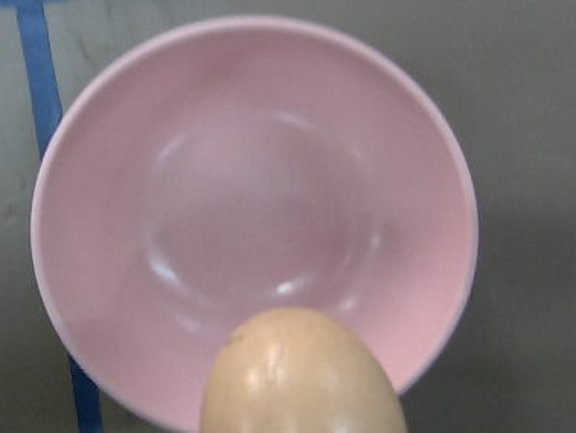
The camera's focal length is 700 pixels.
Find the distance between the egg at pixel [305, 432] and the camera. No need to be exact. 0.13 metres.
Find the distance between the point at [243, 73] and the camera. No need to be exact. 0.26 metres.
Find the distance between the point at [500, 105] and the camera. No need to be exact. 0.28 metres.
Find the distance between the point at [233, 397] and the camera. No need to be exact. 0.14 metres.
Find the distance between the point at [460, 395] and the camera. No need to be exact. 0.31 metres.
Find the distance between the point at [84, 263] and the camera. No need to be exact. 0.24 metres.
